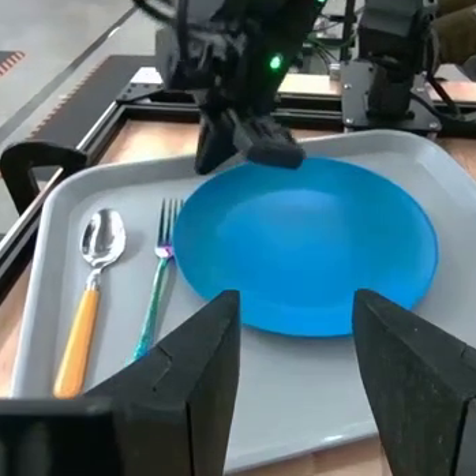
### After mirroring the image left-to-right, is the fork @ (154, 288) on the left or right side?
right

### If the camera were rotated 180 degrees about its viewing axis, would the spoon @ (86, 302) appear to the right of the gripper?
yes

